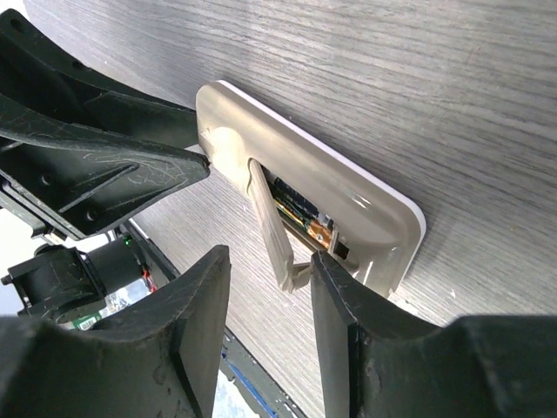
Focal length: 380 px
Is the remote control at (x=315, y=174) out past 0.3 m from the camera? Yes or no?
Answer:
no
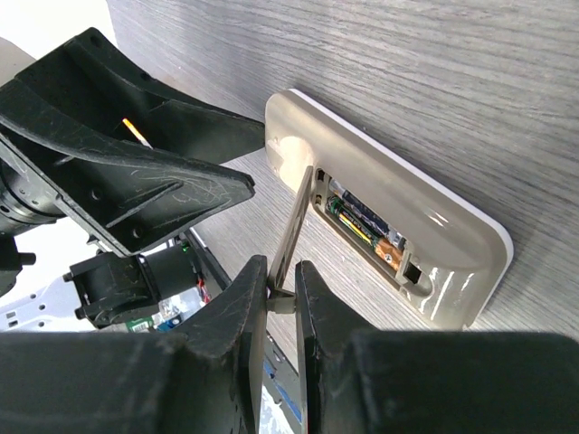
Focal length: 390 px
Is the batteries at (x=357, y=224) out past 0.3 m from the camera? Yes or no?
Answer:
no
